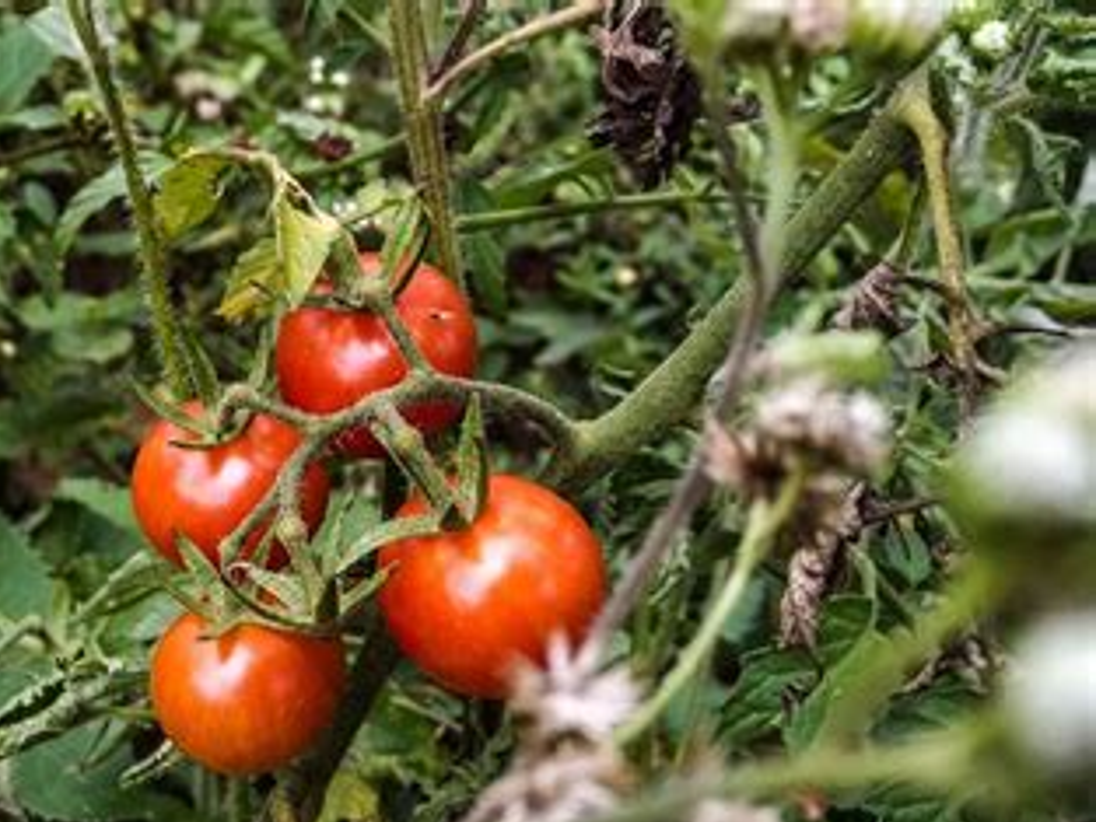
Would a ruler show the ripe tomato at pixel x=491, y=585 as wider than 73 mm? No
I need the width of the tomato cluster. ~74 mm
